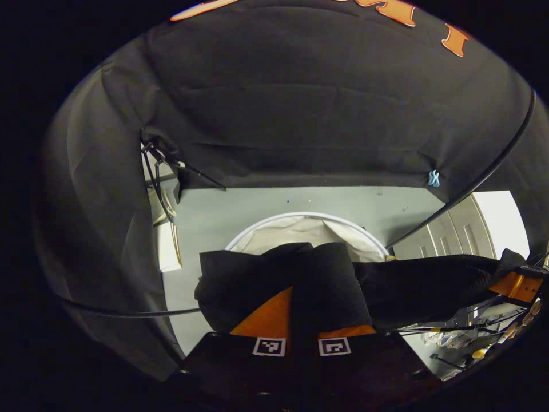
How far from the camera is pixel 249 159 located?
758 millimetres

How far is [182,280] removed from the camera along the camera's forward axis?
68.5cm

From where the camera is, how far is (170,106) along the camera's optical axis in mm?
495

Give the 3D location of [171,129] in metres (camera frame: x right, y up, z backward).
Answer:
(-0.422, 0.338, -0.580)

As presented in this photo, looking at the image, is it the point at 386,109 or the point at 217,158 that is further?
the point at 217,158

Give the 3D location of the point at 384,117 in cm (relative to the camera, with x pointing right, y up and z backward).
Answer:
(39.8, 38.8, -52.5)

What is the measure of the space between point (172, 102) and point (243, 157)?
40.9 centimetres

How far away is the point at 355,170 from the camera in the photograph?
81.9 centimetres

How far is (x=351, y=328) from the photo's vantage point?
0.076 metres

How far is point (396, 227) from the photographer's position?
86.4 cm

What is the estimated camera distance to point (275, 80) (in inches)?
17.49

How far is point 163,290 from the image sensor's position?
2.107 feet

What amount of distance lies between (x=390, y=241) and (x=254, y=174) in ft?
2.674

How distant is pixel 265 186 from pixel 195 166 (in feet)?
1.184

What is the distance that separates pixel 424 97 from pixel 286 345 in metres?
0.848

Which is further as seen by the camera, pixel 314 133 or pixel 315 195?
pixel 315 195

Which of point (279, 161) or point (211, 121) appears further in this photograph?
point (279, 161)

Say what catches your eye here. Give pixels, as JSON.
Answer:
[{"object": "round white laundry hamper", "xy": [349, 226]}, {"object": "black garment", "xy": [417, 283]}]
